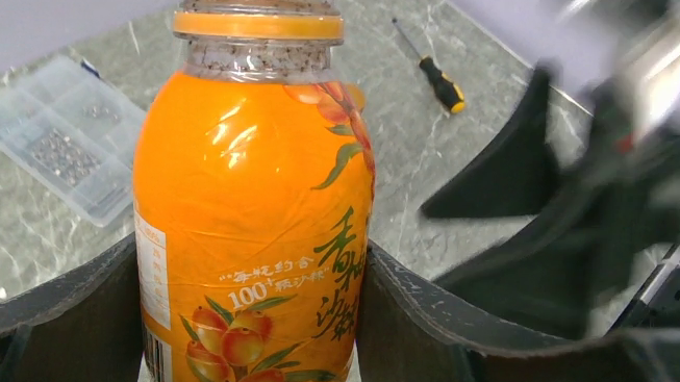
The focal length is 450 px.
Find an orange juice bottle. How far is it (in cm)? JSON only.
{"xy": [254, 170], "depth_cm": 9.1}
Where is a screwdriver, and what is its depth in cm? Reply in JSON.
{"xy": [448, 92], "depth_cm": 63.0}
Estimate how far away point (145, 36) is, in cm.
63.7
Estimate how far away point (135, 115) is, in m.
0.531
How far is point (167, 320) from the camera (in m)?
0.108
